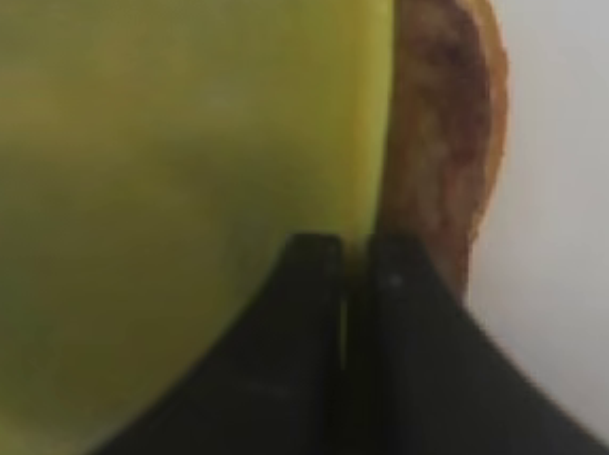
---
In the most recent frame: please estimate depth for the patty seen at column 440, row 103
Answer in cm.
13.7cm.

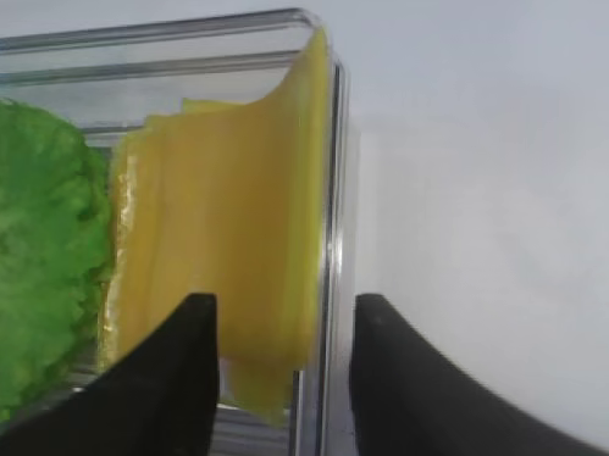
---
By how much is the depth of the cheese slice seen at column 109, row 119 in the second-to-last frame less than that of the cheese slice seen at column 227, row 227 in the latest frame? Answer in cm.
3.9cm.

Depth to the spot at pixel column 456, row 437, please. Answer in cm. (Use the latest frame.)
6.7cm.

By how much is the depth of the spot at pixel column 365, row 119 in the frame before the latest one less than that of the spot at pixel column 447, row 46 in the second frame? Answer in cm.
8.5cm.

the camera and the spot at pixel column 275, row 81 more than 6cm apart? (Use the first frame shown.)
Yes.

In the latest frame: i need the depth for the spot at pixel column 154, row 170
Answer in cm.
20.7cm.

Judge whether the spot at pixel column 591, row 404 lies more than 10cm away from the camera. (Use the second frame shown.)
Yes.

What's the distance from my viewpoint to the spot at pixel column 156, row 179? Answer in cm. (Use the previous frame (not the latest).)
14.5cm.

